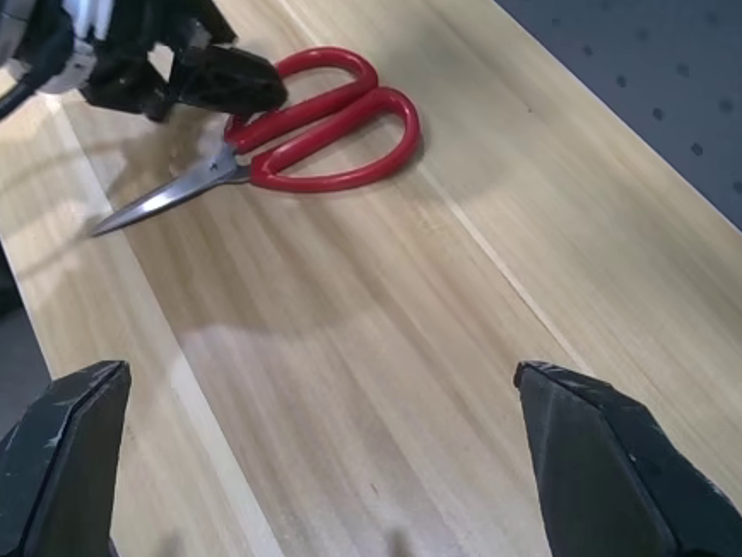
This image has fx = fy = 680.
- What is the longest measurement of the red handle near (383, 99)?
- 7.7cm
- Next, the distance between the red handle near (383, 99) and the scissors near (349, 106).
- 1.7cm
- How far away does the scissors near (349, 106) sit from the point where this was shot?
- 33.8cm
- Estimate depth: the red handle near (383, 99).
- 33.7cm
